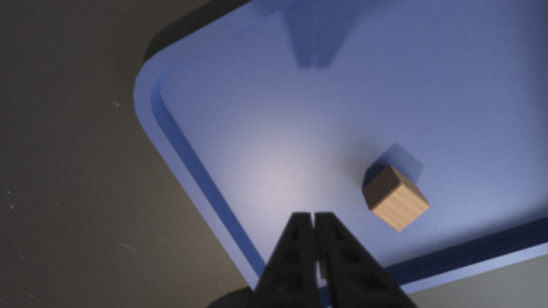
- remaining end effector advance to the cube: 4 cm
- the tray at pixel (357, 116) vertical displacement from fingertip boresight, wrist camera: up: 2 cm
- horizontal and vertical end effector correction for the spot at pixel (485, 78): right: 8 cm and up: 4 cm
